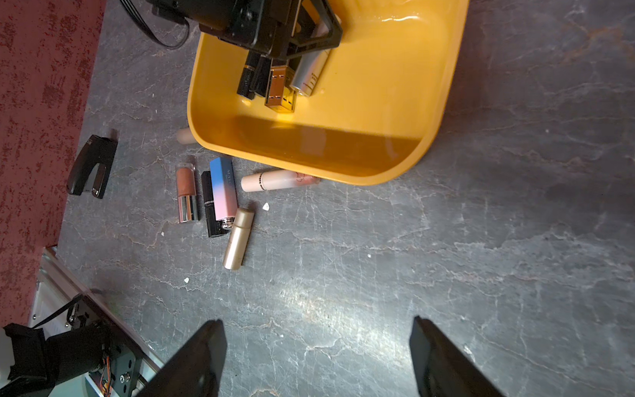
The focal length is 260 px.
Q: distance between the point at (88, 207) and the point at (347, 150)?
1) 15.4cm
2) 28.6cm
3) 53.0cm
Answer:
3) 53.0cm
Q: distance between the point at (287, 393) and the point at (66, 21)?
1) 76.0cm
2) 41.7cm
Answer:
1) 76.0cm
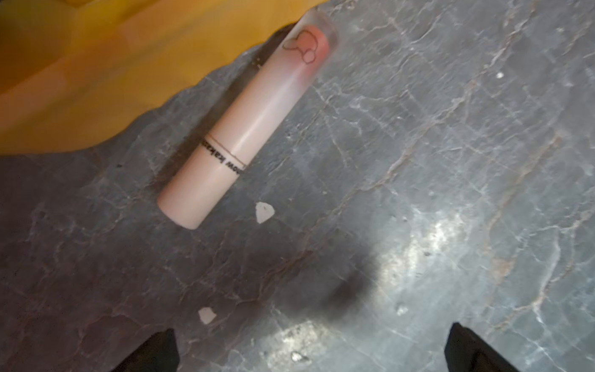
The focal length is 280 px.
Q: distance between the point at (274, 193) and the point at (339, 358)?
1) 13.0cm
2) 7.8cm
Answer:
2) 7.8cm
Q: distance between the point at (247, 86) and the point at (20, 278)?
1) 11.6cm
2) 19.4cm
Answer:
1) 11.6cm
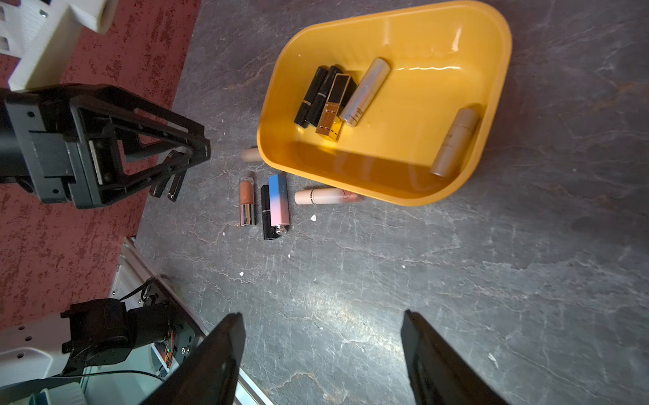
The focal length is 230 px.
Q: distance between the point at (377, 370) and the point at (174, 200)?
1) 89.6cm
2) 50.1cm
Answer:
2) 50.1cm
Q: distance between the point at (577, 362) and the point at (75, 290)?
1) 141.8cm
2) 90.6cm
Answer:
2) 90.6cm
